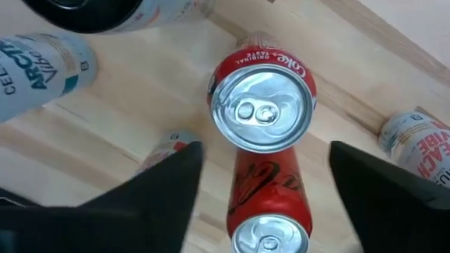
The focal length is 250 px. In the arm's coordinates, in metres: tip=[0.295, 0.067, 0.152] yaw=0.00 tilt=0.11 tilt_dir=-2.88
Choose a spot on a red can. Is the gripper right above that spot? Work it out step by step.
Red can: at (263, 113)
Going straight down, the gripper lands at: (273, 124)
Error right in the image ≈ -0.005 m
Error up in the image ≈ 0.006 m
Image right, in the arm's axes = (cos(yaw), sin(yaw)) = (cos(0.00), sin(0.00)) = (1.000, 0.000)
Image up, in the arm's axes = (-sin(yaw), cos(yaw)) = (0.000, 1.000)
Move = error right * image right + error up * image up = -0.005 * (1.000, 0.000) + 0.006 * (0.000, 1.000) = (-0.005, 0.006) m
Target = tip + move = (0.295, 0.067) + (-0.005, 0.006) = (0.290, 0.073) m
Distance to move = sqrt((-0.005)^2 + 0.006^2) = 0.008 m
Lined up (within 0.02 m)? 0.008 < 0.02, so yes
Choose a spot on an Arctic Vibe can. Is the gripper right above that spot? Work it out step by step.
Arctic Vibe can: at (39, 74)
Going straight down, the gripper lands at: (273, 124)
Error right in the image ≈ -0.172 m
Error up in the image ≈ 0.012 m
Image right, in the arm's axes = (cos(yaw), sin(yaw)) = (cos(0.00), sin(0.00)) = (1.000, 0.000)
Image up, in the arm's axes = (-sin(yaw), cos(yaw)) = (0.000, 1.000)
Move = error right * image right + error up * image up = -0.172 * (1.000, 0.000) + 0.012 * (0.000, 1.000) = (-0.172, 0.012) m
Target = tip + move = (0.295, 0.067) + (-0.172, 0.012) = (0.123, 0.079) m
Distance to move = sqrt((-0.172)^2 + 0.012^2) = 0.172 m
Lined up (within 0.02 m)? 0.172 >= 0.02, so no
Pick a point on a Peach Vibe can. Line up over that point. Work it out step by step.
Peach Vibe can: at (428, 153)
Going straight down, the gripper lands at: (273, 124)
Error right in the image ≈ 0.127 m
Error up in the image ≈ -0.050 m
Image right, in the arm's axes = (cos(yaw), sin(yaw)) = (cos(0.00), sin(0.00)) = (1.000, 0.000)
Image up, in the arm's axes = (-sin(yaw), cos(yaw)) = (0.000, 1.000)
Move = error right * image right + error up * image up = 0.127 * (1.000, 0.000) + (-0.050) * (0.000, 1.000) = (0.127, -0.050) m
Target = tip + move = (0.295, 0.067) + (0.127, -0.050) = (0.422, 0.017) m
Distance to move = sqrt(0.127^2 + (-0.050)^2) = 0.136 m
Lined up already (within 0.02 m)? 0.136 >= 0.02, so no
